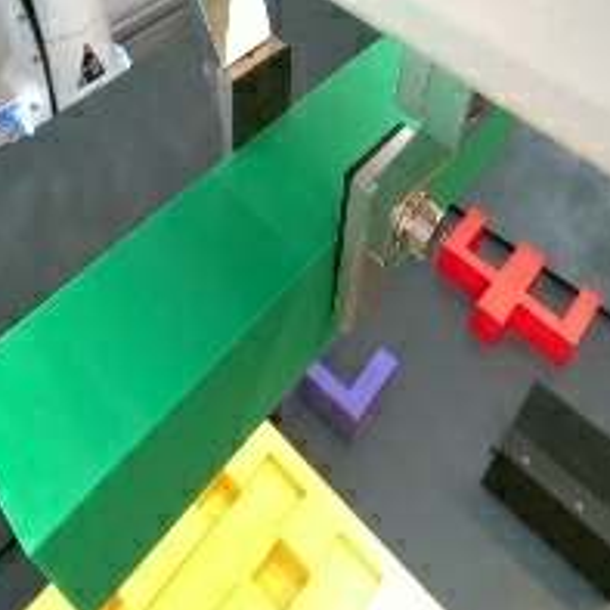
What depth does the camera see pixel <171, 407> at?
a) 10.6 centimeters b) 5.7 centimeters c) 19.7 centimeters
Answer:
a)
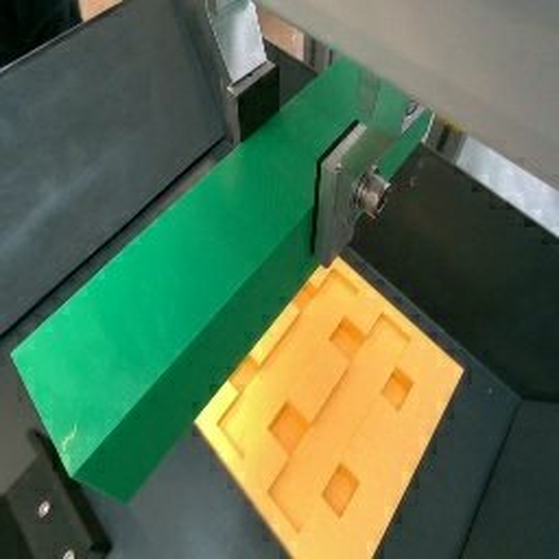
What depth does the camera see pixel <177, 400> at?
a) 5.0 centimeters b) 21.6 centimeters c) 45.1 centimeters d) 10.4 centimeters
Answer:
d)
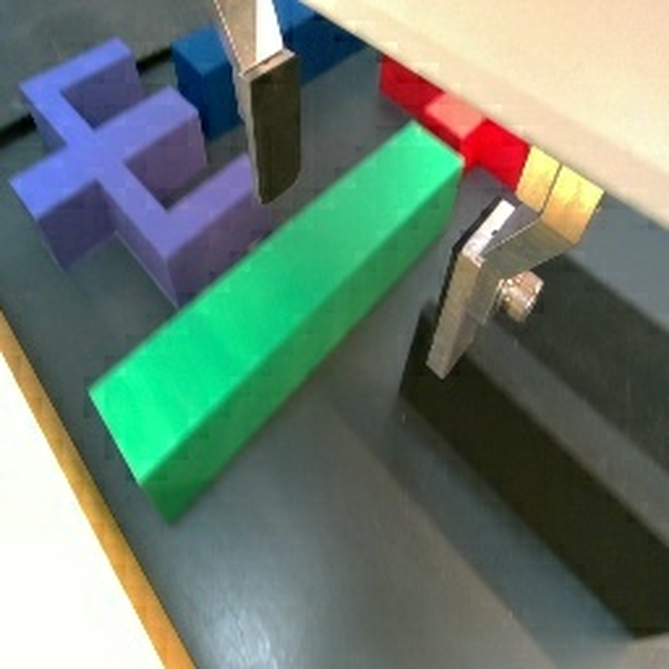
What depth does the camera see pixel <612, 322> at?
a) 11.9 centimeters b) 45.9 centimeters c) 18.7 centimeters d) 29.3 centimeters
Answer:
c)
